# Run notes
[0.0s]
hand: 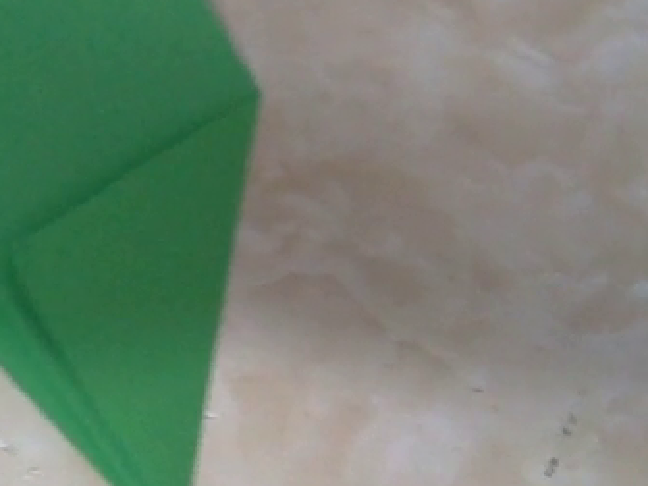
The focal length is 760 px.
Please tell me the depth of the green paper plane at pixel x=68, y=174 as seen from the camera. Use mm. about 190 millimetres
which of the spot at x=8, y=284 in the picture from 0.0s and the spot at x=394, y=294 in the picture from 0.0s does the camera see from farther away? the spot at x=394, y=294 in the picture from 0.0s
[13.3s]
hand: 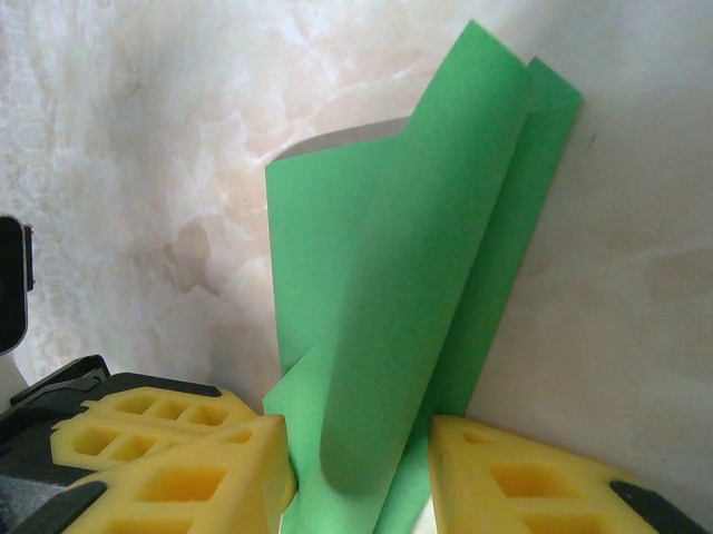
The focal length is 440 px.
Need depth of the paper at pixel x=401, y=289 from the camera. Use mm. about 74 millimetres
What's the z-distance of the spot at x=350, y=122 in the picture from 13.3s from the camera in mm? about 100 millimetres
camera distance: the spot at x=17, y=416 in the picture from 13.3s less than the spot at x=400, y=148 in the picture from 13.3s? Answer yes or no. no
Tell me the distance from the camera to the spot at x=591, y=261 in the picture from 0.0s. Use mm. about 245 millimetres
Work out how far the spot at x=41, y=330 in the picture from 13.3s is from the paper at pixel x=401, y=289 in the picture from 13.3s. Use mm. about 438 millimetres
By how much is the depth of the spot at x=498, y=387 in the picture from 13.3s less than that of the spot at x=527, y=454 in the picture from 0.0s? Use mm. 149 millimetres
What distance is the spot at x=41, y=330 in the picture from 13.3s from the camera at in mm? about 395 millimetres
